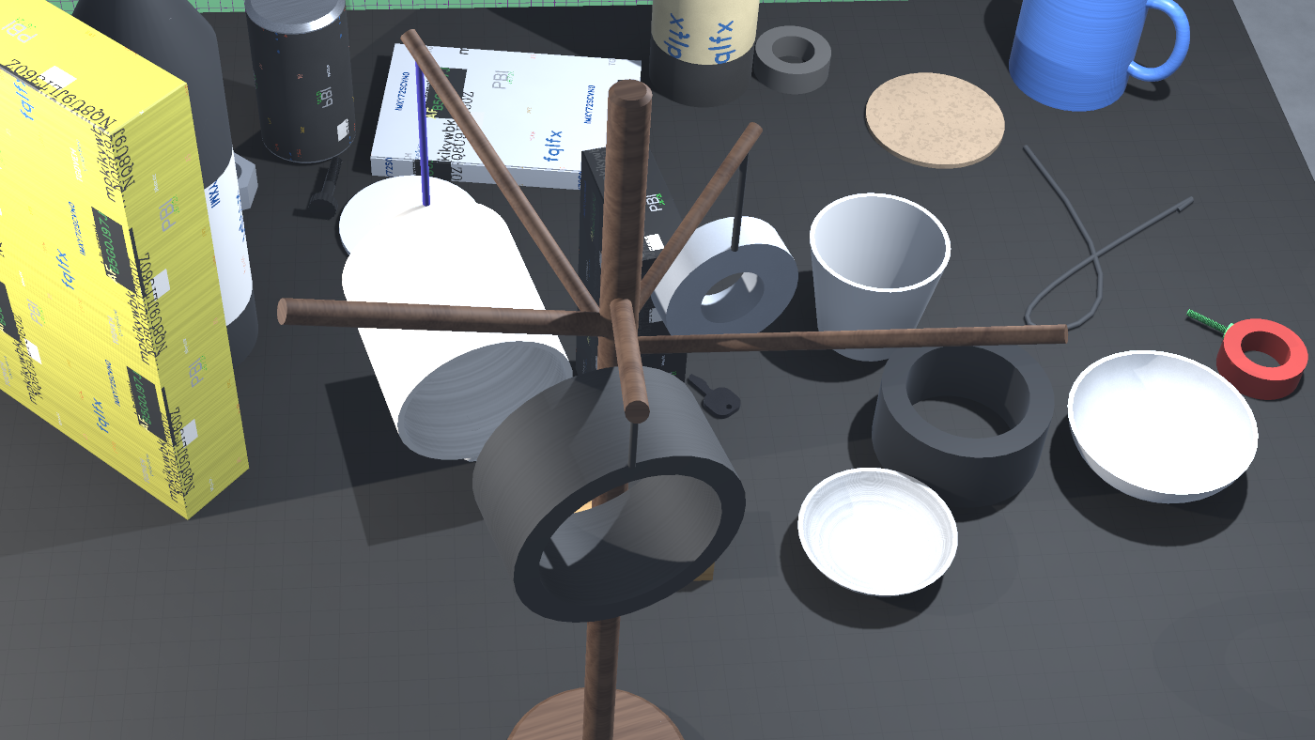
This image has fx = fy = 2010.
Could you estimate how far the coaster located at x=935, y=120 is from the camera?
I'd estimate 1.46 m.
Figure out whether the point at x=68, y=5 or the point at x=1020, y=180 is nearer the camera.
That's the point at x=1020, y=180.
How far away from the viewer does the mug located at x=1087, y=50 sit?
Roughly 1.44 m.
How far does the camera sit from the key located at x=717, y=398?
It's roughly 1.27 m from the lens.
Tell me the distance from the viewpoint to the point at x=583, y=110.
About 1.43 m from the camera.
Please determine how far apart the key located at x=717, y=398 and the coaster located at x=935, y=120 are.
I'd say 0.32 m.
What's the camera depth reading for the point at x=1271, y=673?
Depth: 1.16 m.
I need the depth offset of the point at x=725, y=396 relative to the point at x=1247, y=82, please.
Roughly -0.24 m.
